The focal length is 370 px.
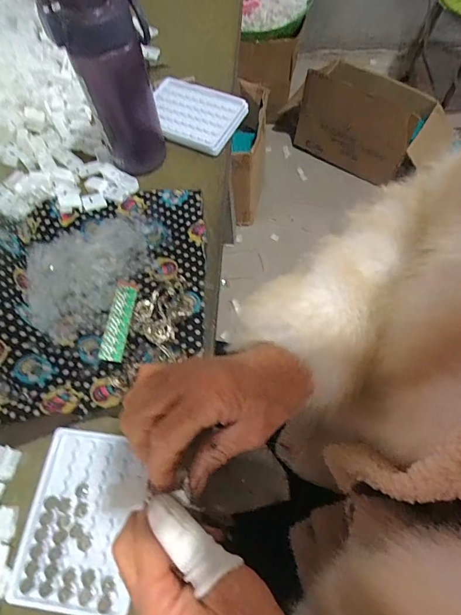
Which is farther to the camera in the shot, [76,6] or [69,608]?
[76,6]

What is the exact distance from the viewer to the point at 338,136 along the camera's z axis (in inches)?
50.36

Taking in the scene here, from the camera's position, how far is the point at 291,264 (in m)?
1.250

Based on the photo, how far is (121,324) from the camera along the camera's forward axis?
0.385 metres

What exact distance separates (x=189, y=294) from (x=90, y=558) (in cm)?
24.8

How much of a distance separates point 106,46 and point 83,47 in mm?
21

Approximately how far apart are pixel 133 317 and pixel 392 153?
1.243 metres

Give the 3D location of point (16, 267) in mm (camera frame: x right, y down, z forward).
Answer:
(-232, -43, 405)

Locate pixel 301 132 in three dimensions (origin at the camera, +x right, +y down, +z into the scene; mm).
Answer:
(265, -651, 1396)

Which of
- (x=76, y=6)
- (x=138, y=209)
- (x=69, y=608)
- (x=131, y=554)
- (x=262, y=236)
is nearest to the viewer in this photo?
(x=131, y=554)

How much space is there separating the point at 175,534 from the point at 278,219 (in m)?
1.181

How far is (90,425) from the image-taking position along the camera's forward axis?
357 millimetres

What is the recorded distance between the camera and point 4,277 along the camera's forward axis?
0.390m

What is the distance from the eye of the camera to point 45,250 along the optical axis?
1.397 feet

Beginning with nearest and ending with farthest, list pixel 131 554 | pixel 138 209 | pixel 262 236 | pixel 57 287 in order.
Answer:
pixel 131 554 → pixel 57 287 → pixel 138 209 → pixel 262 236

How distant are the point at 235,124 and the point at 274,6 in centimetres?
114.4

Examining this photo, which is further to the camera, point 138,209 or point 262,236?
point 262,236

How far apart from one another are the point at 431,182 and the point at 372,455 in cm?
22.4

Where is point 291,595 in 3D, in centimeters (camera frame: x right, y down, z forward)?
(6.3, 30.1, 39.2)

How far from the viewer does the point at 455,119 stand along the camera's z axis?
134.8cm

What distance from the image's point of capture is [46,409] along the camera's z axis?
349 mm

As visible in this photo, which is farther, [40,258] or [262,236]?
[262,236]

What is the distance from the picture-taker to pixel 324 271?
0.954 ft
